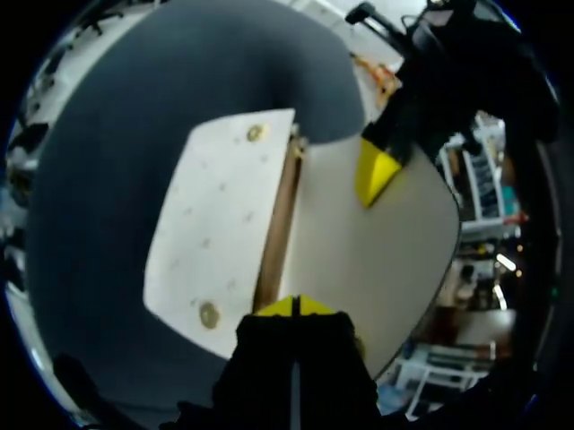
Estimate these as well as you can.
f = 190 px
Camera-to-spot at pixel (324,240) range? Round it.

around 0.14 m

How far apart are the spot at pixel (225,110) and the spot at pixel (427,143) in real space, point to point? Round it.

around 0.27 m

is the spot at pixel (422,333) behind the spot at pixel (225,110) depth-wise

yep

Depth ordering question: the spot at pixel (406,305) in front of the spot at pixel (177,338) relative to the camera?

yep

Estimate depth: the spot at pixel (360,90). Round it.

around 0.50 m

